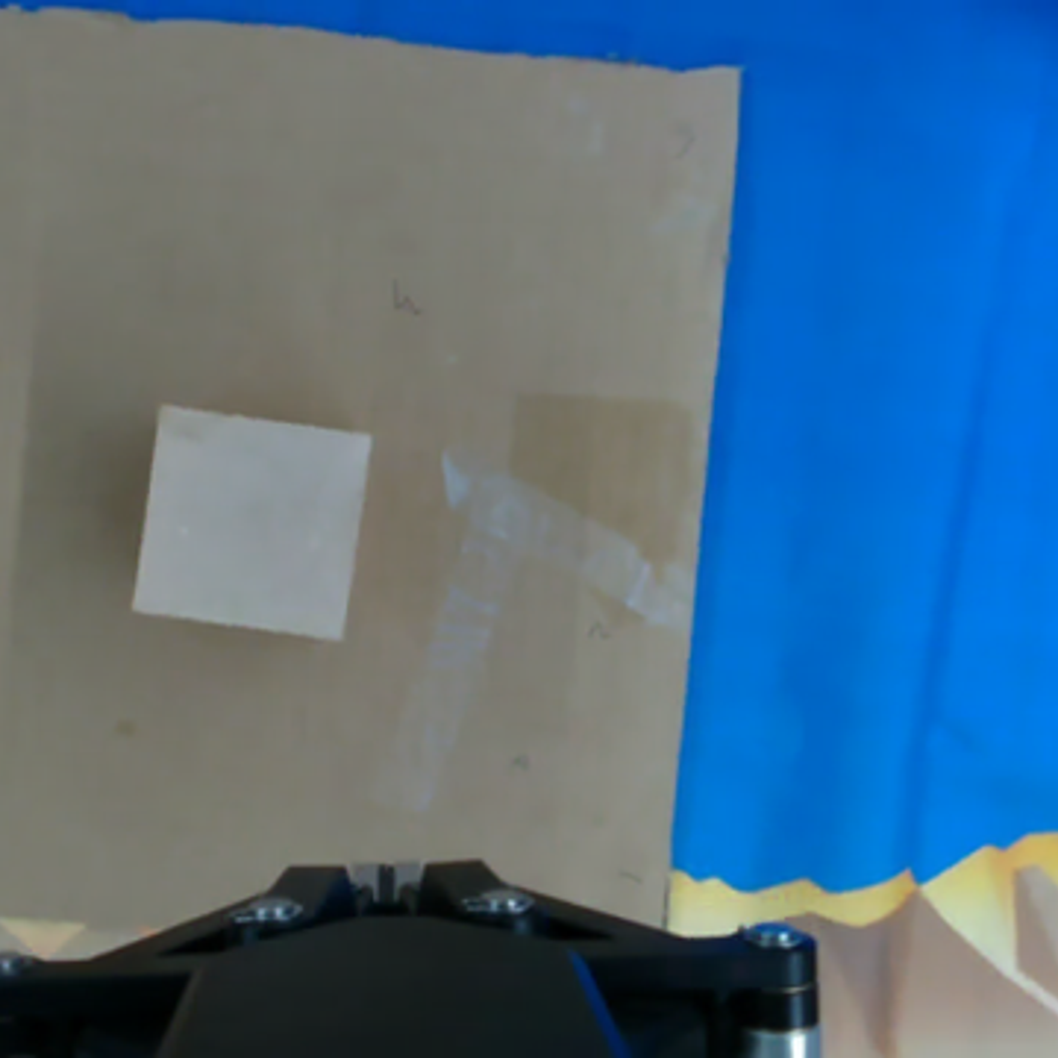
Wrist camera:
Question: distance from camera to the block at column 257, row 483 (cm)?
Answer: 36.8 centimeters

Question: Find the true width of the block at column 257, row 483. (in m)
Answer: 0.058 meters

